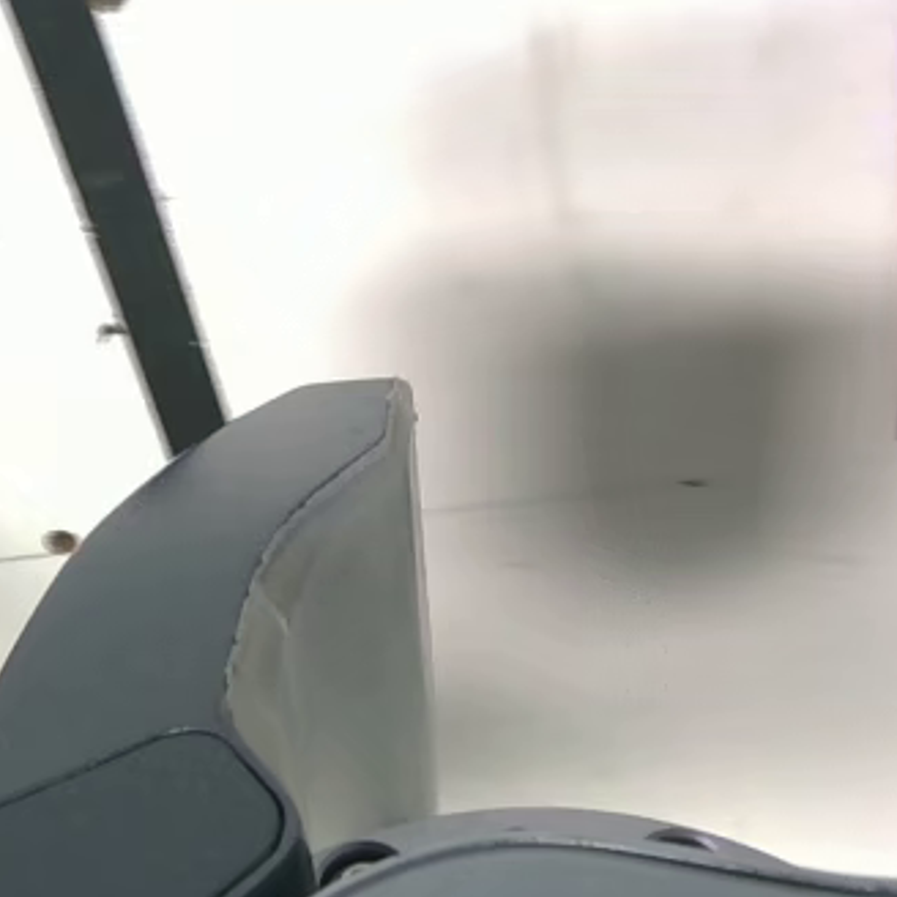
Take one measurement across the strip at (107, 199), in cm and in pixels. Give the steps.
True size ≈ 1.9 cm
Edge pixels: (79, 210), (151, 184)
Apparent size = √((151 − 79)² + (210 − 184)²) = 77 px
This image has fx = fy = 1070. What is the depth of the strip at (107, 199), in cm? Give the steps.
Distance from the camera = focal length × true size ÷ apparent size = 1070 × 1.9 ÷ 77 = 26.4 cm
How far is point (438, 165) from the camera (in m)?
0.242
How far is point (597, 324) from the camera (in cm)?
26.0
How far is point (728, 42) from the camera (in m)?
0.223
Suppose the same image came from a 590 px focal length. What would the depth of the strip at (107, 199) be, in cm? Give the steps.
Distance from the camera = focal length × true size ÷ apparent size = 590 × 1.9 ÷ 77 = 14.6 cm
